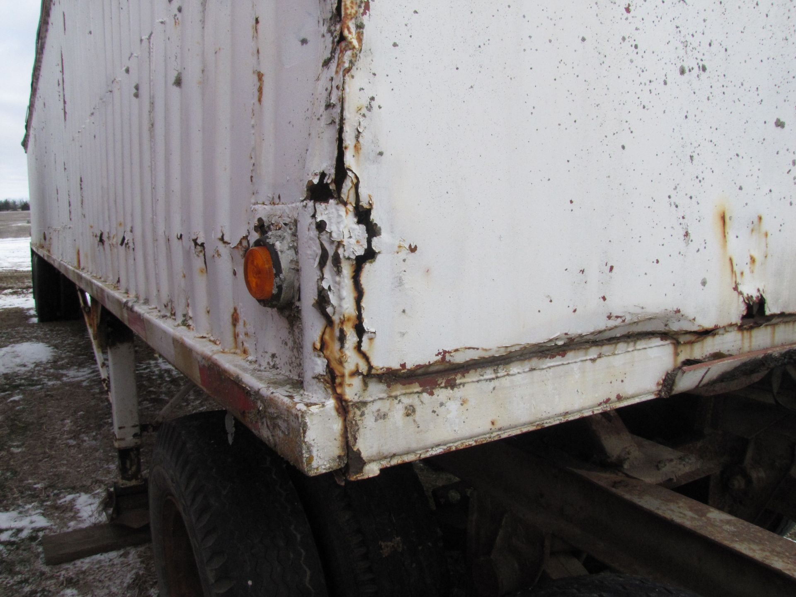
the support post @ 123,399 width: 0.10 meters
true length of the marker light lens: 0.10 meters
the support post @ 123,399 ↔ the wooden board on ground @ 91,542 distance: 0.53 meters
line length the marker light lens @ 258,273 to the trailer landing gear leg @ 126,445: 1.79 meters
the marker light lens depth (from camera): 1.37 meters
